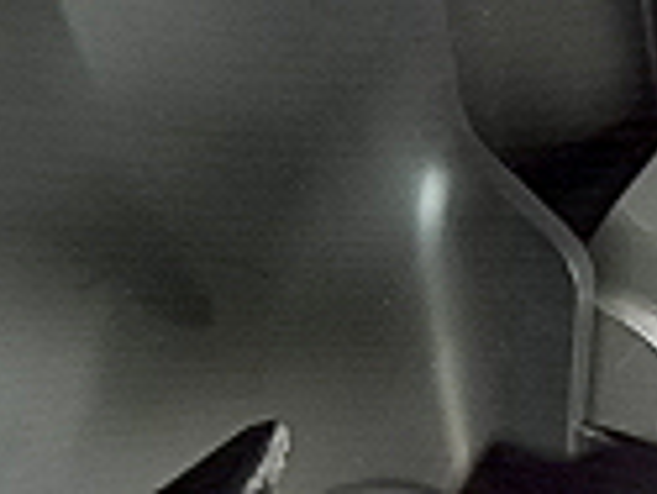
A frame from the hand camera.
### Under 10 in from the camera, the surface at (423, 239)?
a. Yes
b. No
a.

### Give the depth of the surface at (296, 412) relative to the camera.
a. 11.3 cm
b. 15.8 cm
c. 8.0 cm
b.

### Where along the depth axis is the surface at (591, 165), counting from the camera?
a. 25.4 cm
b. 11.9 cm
a.

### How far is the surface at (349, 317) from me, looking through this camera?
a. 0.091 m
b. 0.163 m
b.

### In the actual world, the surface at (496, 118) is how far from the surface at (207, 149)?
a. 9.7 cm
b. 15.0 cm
b.

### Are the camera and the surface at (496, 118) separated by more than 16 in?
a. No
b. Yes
a.

